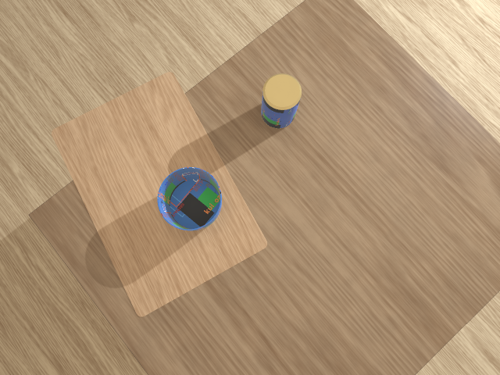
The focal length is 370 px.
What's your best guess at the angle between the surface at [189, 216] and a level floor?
0 deg
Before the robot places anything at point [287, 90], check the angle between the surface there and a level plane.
0 deg
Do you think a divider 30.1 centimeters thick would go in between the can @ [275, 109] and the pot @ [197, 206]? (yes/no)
No
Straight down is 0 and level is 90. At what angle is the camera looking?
11 deg
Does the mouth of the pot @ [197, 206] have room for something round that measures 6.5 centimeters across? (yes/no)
Yes
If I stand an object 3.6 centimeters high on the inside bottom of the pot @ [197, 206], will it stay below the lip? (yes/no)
Yes
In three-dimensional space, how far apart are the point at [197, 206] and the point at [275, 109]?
25.1 centimeters
